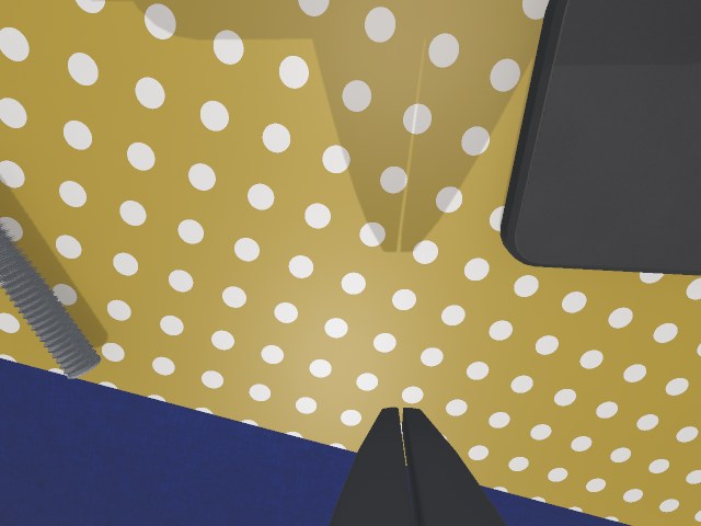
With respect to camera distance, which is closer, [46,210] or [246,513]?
[46,210]

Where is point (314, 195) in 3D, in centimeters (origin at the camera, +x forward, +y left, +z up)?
(10.8, 1.0, 1.8)

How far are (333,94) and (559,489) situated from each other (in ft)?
0.526

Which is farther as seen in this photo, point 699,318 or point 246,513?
point 246,513

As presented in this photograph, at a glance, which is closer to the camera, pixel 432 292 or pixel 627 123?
pixel 627 123

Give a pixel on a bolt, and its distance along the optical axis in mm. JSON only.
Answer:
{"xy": [44, 311], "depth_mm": 111}

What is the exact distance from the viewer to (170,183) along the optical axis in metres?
0.107

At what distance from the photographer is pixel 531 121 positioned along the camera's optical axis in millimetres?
94

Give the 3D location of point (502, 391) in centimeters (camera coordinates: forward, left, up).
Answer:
(13.3, -5.1, -4.3)

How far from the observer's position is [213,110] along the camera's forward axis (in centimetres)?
10.0

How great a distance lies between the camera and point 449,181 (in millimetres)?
106

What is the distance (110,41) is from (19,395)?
1630 millimetres

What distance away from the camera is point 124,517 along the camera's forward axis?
58.90 inches

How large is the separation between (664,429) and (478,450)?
2.54 inches

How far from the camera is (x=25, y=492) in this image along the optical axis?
1.448 metres

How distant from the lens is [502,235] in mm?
108

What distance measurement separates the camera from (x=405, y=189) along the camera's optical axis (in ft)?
0.351

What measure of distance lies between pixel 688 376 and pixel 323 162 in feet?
0.447
